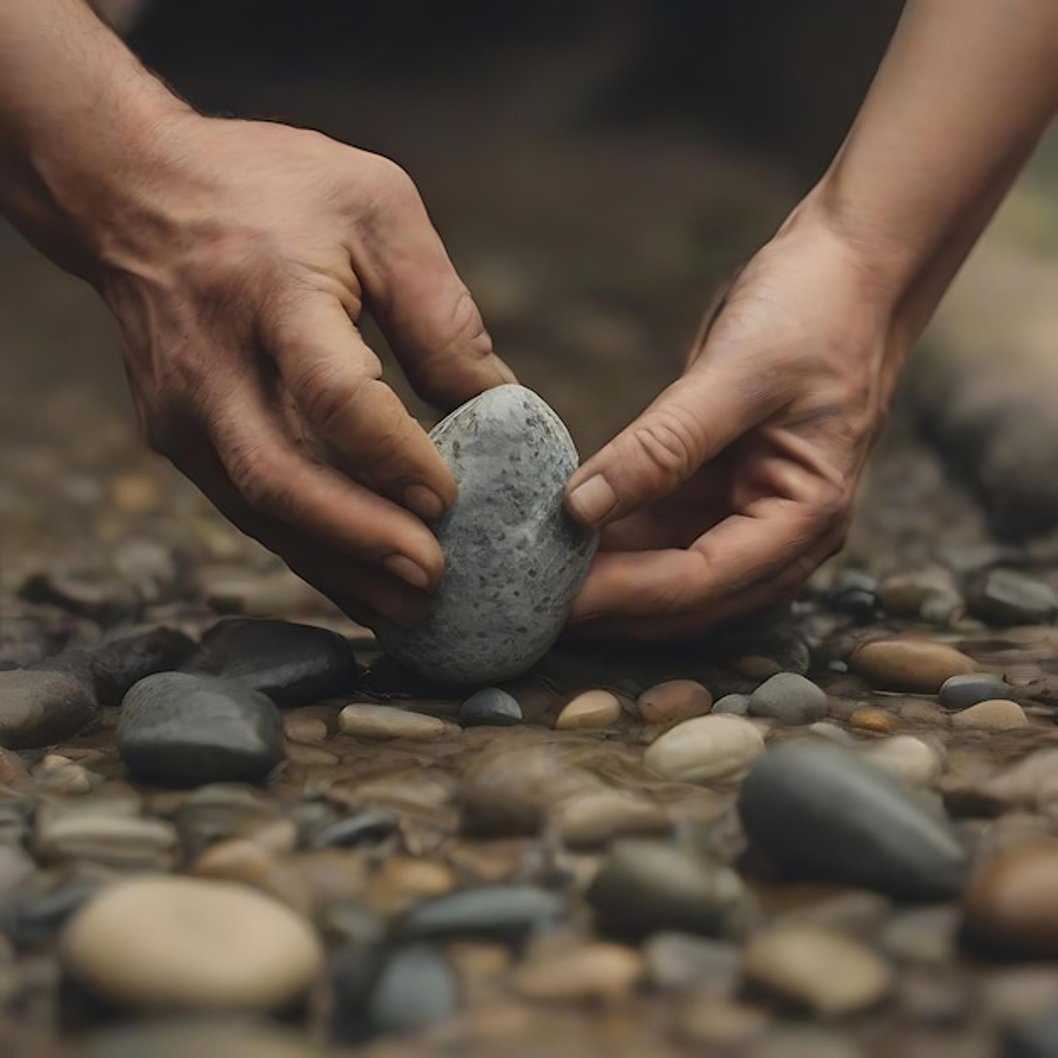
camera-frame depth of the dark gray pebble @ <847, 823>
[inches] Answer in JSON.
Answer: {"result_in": 18.2}
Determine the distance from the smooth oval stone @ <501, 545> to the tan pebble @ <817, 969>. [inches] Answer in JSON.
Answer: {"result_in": 7.9}
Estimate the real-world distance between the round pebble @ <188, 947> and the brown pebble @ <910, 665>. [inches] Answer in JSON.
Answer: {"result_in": 11.7}
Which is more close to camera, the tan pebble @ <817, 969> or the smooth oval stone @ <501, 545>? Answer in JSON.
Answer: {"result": "tan pebble"}
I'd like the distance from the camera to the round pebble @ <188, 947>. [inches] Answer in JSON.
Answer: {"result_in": 16.4}
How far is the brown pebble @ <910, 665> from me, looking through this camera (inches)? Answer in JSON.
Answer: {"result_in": 25.3}
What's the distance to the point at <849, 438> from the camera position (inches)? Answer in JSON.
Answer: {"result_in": 26.2}
